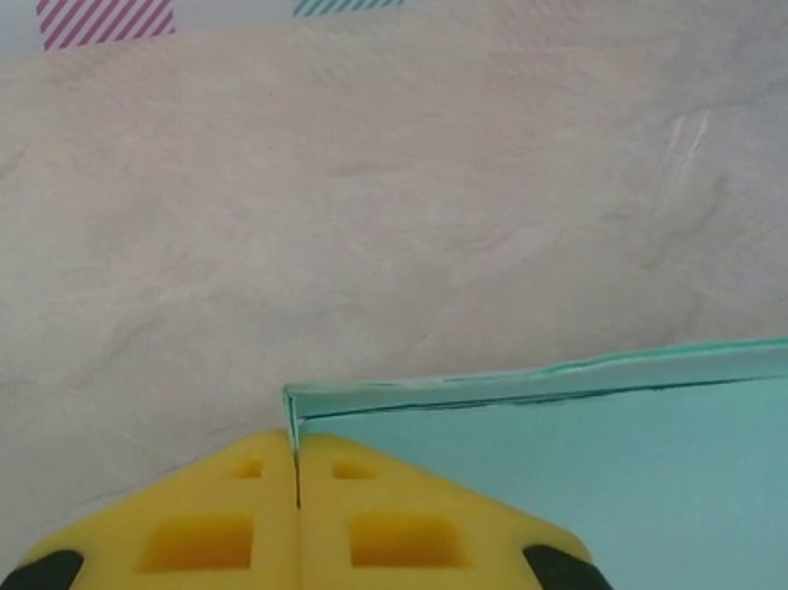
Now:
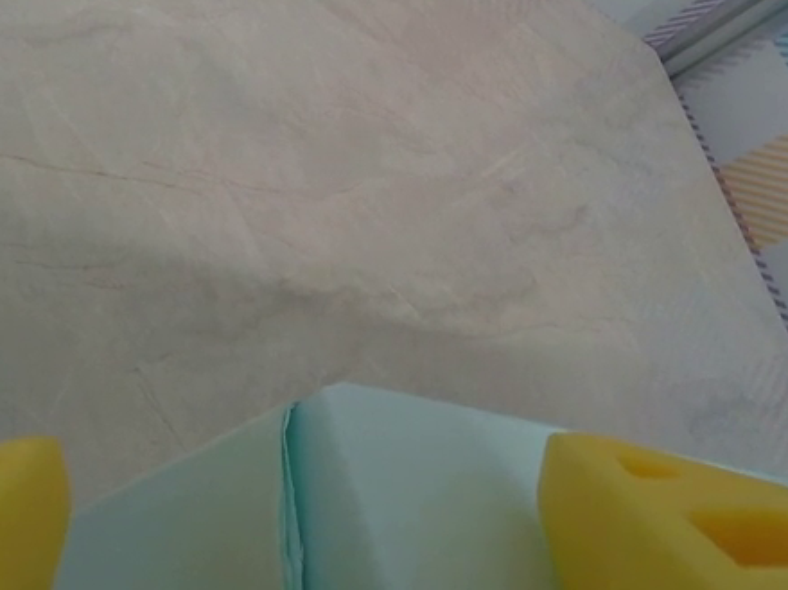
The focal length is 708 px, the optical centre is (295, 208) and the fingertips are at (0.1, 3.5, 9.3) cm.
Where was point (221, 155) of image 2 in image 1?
[283, 379]
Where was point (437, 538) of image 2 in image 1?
out of view
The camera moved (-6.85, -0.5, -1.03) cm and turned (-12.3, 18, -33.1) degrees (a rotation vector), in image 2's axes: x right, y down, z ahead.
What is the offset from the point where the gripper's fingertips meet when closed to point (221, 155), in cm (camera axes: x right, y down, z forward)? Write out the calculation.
In image 1: (283, 379)
Lens distortion: small
Corrected for the turn = (283, 379) rotated by (12.3, -18, 33.1) degrees = (12, 136)
Parallax in x = 12 - 221 = -209 px
Pixels from centre = 12 - 295 = -283 px
Depth = (focal length * move right - pixels from centre * move ahead) / parallax = (708 * (-6.85) - (-283) * (-1.03)) / (-209) = (-4849.8 - 291.49) / (-209) = -5141.29 / (-209) = 24.6 cm
Right of the camera = (x - centre x) * depth / focal length = (221 - 295) * 24.6 / 708 = -2.6 cm
Down from the camera = (y - centre y) * depth / focal length = (155 - 208) * 24.6 / 708 = -1.8 cm
From the fingertips = (right, down, depth) - fingertips = (-2.6, -1.8, 24.6) - (0.1, 3.5, 9.3) = (-2.7, -5.3, 15.3) cm
Between the fingers? no
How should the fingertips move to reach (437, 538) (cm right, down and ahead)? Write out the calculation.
In image 1: out of view, so can't triangulate
Estimated depth ≈ 8.8 cm
Right of the camera = (x - centre x) * depth / focal length = (437 - 295) * 8.8 / 708 = 1.8 cm
Down from the camera = (y - centre y) * depth / focal length = (538 - 208) * 8.8 / 708 = 4.1 cm
From the fingertips = (right, down, depth) - fingertips = (1.8, 4.1, 8.8) - (0.1, 3.5, 9.3) = (1.7, 0.6, -0.5) cm
Between the fingers? yes
